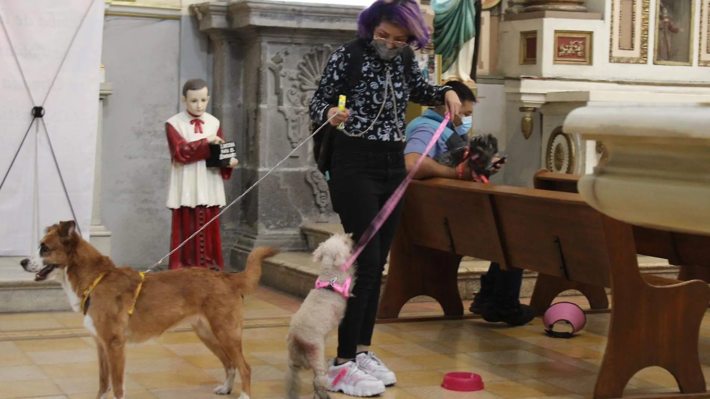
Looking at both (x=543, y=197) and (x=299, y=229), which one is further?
(x=299, y=229)

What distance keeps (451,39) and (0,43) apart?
394 cm

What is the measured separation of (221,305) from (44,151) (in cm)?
268

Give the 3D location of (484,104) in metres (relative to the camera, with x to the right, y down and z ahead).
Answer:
(1.31, -0.97, 9.76)

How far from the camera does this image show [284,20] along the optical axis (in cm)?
765

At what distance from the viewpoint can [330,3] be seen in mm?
7789

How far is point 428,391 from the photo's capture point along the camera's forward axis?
14.4 ft

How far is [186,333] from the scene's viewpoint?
561 centimetres

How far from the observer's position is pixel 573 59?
9594mm

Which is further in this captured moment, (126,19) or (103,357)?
(126,19)

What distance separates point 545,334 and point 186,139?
104 inches

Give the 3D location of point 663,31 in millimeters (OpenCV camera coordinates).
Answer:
(3222, -1752, 10055)

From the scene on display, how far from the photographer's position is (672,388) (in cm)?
452

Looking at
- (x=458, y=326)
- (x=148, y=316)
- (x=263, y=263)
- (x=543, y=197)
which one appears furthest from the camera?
(x=263, y=263)

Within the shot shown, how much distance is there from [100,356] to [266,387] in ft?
2.66

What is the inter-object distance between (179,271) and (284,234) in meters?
3.67

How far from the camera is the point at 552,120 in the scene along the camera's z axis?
949cm

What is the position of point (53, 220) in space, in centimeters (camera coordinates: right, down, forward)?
(-195, 14, 624)

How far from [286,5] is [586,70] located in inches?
139

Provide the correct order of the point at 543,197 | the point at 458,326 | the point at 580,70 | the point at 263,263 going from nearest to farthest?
the point at 543,197
the point at 458,326
the point at 263,263
the point at 580,70

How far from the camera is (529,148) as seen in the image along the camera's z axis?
9781 millimetres

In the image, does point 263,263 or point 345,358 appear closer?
point 345,358

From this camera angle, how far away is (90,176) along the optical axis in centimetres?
631
